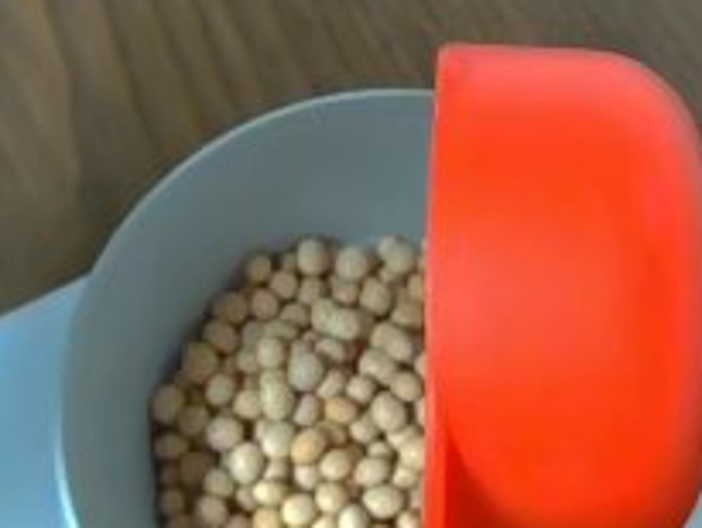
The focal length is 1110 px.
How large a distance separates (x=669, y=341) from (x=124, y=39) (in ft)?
0.807

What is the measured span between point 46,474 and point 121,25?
0.442 ft

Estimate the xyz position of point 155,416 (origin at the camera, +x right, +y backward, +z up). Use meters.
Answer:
(-0.037, -0.217, -0.030)

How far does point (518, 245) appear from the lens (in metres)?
0.100

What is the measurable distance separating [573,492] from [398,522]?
0.118m

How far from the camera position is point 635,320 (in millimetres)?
98

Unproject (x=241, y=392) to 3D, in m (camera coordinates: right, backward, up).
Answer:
(-0.021, -0.218, -0.025)

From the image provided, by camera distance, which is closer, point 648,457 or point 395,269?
point 648,457

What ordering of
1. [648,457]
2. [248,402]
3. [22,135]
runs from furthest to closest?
1. [22,135]
2. [248,402]
3. [648,457]

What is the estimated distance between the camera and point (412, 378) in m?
0.221

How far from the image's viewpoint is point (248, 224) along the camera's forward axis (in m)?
0.226

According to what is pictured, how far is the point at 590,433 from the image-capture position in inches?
3.83

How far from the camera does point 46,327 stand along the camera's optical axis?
0.258m

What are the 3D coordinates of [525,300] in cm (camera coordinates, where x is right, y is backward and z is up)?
(1.6, -9.9, -0.3)

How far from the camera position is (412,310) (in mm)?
230

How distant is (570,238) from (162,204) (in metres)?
0.117

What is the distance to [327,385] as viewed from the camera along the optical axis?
0.219 m

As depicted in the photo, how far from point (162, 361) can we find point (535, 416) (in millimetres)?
134

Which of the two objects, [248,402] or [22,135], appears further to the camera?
[22,135]

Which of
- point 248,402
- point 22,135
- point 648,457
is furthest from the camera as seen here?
point 22,135

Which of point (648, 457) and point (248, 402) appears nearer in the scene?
point (648, 457)

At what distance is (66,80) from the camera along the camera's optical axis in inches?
12.23

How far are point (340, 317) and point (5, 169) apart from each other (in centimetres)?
12.1
